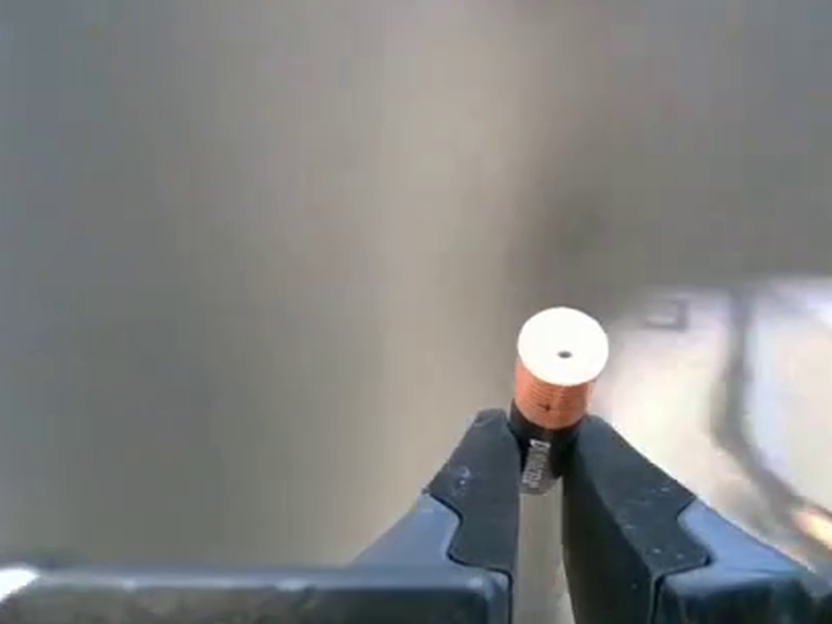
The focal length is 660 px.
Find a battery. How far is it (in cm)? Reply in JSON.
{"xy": [560, 338], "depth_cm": 8.5}
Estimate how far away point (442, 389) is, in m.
0.262
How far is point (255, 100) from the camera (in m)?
0.252
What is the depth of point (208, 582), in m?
0.036
